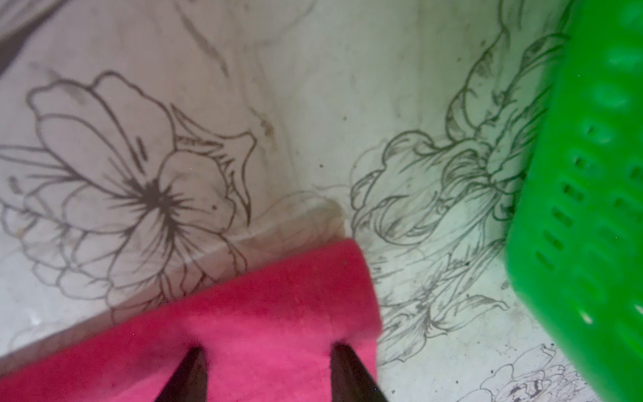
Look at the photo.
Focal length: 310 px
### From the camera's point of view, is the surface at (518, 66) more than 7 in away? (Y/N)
N

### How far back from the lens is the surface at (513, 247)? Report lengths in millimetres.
The camera is 115 mm from the surface at (513, 247).

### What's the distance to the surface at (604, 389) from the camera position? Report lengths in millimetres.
Depth: 96 mm.

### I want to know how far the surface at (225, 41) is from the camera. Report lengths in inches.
Estimated at 2.2 in.

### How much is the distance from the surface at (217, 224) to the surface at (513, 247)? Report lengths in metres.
Around 0.097 m, point to point.

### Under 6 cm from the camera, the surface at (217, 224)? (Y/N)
N

